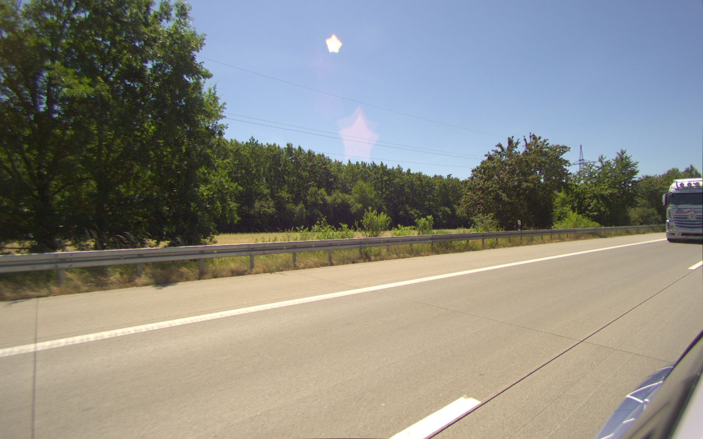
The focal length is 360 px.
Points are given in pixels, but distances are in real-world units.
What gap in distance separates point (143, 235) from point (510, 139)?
27.9 metres

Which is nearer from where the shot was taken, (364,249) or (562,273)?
(562,273)

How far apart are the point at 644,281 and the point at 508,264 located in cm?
330

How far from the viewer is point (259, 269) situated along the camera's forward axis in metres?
9.31

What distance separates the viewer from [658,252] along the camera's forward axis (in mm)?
14420

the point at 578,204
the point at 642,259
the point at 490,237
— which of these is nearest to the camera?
the point at 642,259

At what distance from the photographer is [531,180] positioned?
89.9ft

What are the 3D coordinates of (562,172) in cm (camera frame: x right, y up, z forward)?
(1814, 351, 3062)

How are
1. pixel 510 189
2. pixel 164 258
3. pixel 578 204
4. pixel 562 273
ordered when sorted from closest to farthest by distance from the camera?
pixel 164 258
pixel 562 273
pixel 510 189
pixel 578 204

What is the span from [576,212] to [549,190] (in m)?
8.21

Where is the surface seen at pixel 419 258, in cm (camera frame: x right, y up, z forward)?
(244, -140, 1213)

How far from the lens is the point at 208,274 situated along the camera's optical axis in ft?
28.1

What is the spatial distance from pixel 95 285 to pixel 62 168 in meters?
9.30

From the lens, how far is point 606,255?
43.4 feet

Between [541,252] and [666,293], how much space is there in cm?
766

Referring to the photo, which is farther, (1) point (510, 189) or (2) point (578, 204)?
(2) point (578, 204)

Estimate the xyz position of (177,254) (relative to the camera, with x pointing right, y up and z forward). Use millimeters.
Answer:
(-3944, -875, 8464)

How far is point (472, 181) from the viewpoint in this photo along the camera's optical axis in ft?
103

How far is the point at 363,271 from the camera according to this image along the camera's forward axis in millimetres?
9414

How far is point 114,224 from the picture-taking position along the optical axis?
43.5 ft

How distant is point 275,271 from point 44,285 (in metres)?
4.55

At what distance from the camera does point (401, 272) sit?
363 inches

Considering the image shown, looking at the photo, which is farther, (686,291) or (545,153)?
(545,153)
